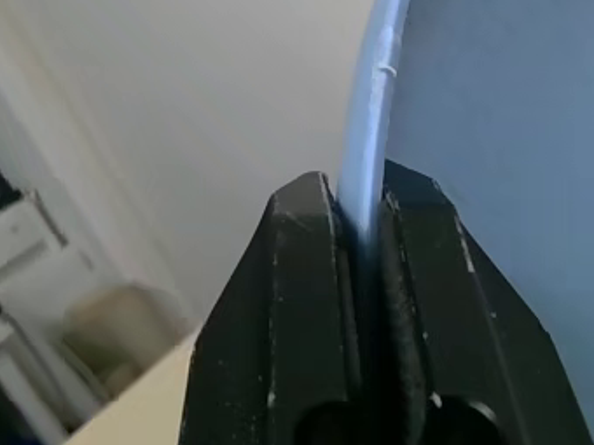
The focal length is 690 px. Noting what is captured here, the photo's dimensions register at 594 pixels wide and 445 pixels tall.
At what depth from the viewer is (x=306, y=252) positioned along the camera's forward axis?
73 millimetres

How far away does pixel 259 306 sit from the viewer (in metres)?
0.070

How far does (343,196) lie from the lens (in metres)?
0.082

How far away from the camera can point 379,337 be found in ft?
0.243

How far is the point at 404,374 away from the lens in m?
0.067

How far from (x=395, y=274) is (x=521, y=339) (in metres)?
0.014

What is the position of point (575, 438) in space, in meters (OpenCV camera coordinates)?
(0.024, 0.019, 0.063)

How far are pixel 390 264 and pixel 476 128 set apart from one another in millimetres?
58

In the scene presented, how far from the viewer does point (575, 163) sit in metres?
0.140

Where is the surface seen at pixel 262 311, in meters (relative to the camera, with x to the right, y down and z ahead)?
(-0.003, 0.009, 0.069)

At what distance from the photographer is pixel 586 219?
14.1 centimetres

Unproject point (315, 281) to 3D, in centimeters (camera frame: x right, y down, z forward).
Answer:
(0.2, 0.6, 7.0)

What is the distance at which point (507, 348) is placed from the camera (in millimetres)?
66

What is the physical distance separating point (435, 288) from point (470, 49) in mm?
68

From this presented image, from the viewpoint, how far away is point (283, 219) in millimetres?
77
